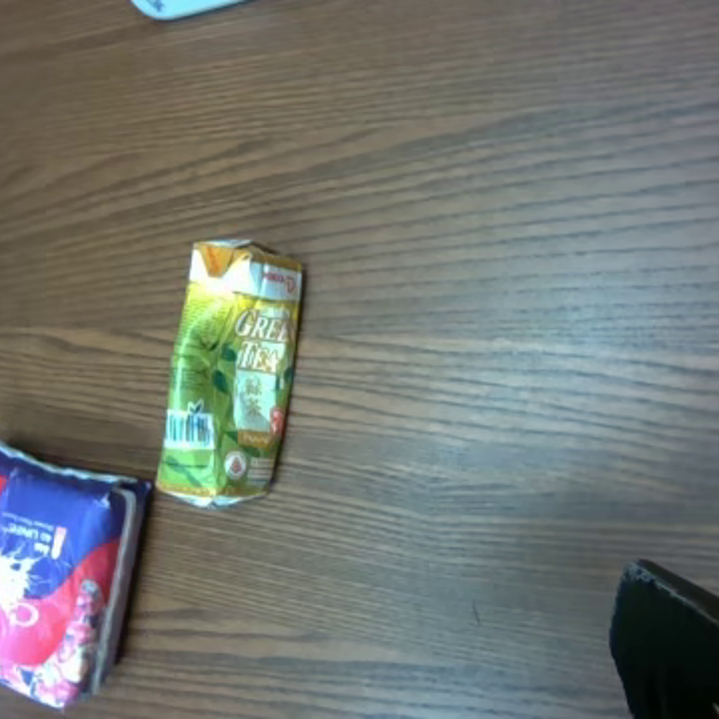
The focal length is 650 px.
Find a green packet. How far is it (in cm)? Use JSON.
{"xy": [236, 332], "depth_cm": 33.6}
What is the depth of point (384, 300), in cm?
35.7
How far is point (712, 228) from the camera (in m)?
0.300
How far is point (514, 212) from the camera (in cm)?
33.5
